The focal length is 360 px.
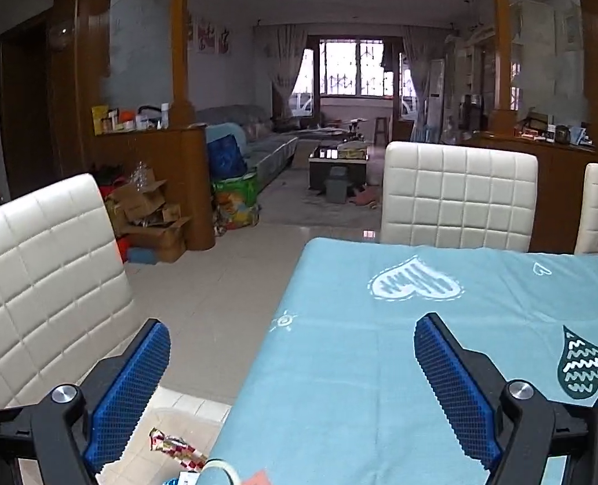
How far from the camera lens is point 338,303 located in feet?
1.776

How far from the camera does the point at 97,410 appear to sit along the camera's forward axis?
0.070 m

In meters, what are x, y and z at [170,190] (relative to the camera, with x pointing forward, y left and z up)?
(2.297, 0.872, 0.347)

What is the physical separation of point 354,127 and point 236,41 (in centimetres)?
218.4

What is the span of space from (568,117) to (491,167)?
197.7 cm

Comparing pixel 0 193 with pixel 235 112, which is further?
pixel 235 112

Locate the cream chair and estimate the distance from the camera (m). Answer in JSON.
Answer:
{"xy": [14, 288], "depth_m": 0.393}

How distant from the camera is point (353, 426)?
0.329m

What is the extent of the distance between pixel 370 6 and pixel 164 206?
402.5 centimetres

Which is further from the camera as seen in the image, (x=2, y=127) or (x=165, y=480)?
(x=2, y=127)

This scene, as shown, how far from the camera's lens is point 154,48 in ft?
7.838

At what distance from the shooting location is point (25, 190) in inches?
106.84

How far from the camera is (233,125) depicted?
2867 mm

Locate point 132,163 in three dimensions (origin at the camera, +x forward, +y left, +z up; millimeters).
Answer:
(2262, 1167, 544)

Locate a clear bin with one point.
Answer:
(168, 412)

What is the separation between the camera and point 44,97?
255.8cm

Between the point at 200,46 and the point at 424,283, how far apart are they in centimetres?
416.7

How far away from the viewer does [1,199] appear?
2.613 meters

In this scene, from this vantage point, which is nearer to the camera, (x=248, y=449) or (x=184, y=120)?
(x=248, y=449)
